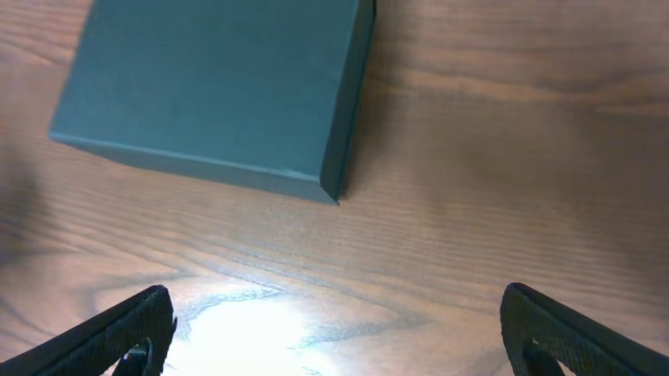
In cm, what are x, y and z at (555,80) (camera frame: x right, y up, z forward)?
(18.3, 8.6, 27.4)

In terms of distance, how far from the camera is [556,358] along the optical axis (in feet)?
0.232

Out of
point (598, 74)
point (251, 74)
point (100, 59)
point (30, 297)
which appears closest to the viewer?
point (251, 74)

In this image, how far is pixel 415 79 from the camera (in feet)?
0.959

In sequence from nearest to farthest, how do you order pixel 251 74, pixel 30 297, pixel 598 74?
pixel 251 74
pixel 598 74
pixel 30 297

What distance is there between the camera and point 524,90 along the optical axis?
0.907 feet

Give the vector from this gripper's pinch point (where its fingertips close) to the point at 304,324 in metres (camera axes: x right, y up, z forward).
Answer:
(-0.021, -0.074, 0.171)

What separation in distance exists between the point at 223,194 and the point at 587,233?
290mm

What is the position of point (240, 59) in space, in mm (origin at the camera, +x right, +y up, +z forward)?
(-58, 81, 216)

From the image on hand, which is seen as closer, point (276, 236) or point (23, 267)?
point (276, 236)

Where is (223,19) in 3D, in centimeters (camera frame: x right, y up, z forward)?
(-7.2, 11.1, 22.5)

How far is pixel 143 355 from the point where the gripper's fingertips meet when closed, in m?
0.049

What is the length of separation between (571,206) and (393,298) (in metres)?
0.151

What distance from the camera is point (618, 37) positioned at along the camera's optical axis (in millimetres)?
274

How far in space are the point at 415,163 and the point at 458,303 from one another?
0.112m

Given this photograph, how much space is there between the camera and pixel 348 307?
263mm

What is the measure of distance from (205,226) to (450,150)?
0.216 m

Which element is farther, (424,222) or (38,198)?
(38,198)

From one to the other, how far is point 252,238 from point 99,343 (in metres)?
0.219

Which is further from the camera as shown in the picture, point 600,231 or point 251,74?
point 600,231

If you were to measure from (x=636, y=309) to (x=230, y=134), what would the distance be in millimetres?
300

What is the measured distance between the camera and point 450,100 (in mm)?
284

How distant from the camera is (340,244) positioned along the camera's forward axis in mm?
274

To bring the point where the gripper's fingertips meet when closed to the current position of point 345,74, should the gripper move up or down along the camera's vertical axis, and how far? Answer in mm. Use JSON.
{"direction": "up", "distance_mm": 104}

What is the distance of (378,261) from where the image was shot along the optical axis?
0.267 m

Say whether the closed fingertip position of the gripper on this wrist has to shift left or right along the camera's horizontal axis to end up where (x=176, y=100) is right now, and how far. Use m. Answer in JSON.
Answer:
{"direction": "left", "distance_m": 0.100}

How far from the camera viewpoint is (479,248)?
0.258 metres
